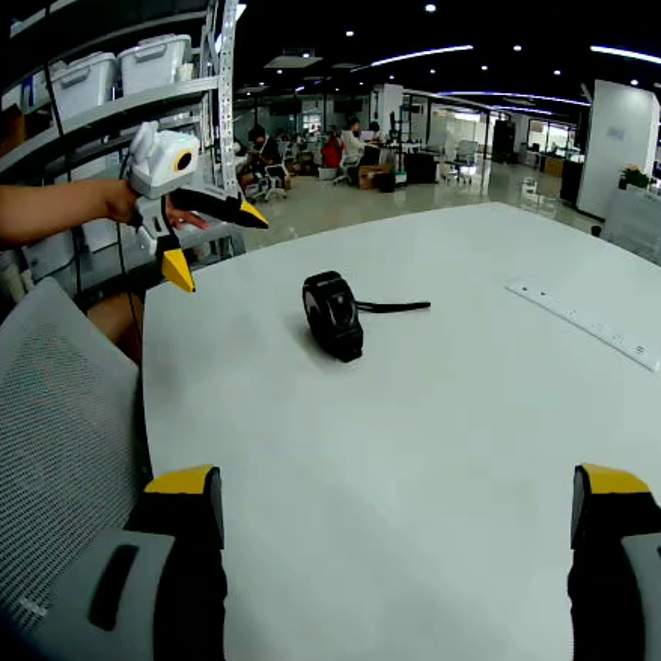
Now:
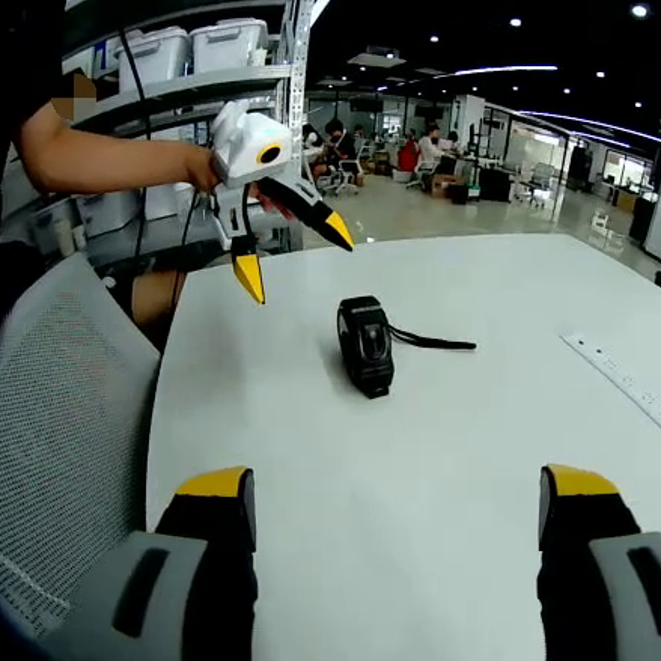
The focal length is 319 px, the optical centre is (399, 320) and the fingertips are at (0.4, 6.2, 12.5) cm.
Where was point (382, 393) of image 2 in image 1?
[357, 354]
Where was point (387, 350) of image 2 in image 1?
[354, 315]
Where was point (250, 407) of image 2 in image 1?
[231, 391]
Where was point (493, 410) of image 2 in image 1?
[457, 355]
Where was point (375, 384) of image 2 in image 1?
[350, 346]
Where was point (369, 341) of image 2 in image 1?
[338, 307]
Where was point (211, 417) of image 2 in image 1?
[195, 408]
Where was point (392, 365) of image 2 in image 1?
[360, 328]
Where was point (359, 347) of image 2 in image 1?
[329, 315]
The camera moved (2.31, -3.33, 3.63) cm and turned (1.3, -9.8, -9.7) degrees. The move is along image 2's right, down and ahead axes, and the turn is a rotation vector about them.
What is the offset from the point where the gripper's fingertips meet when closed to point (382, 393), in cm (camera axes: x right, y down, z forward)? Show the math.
Same point in image 1: (357, 354)
Lens distortion: small
With the camera's turn undone = (357, 354) rotated by (-1.3, 9.8, 9.7) degrees = (406, 358)
Shift in y = 358 − 393 = -35 px
Pixels from centre = 358 − 320 = 38 px
Depth = (focal length × move down − pixels from centre × move ahead) ÷ shift = (319 × (-3.33) − 38 × 3.63) ÷ (-35) = (-1062.27 − 137.94) ÷ (-35) = -1200.21 ÷ (-35) = 34.3 cm
Right of the camera ≈ -1.8 cm
Down from the camera ≈ 8.0 cm
From the fingertips = (right, down, depth) − fingertips = (-1.8, 8.0, 34.3) − (0.4, 6.2, 12.5) = (-2.2, 1.8, 21.8) cm
Between the fingers? no
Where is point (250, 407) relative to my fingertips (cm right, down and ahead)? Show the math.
Same point in image 1: (231, 391)
Lens distortion: too large to triangulate
Depth by eye ≈ 30.4 cm
Right of the camera ≈ -15.8 cm
Down from the camera ≈ 9.2 cm
From the fingertips = (right, down, depth) − fingertips = (-15.8, 9.2, 30.4) − (0.4, 6.2, 12.5) = (-16.2, 3.0, 17.9) cm
Between the fingers? no
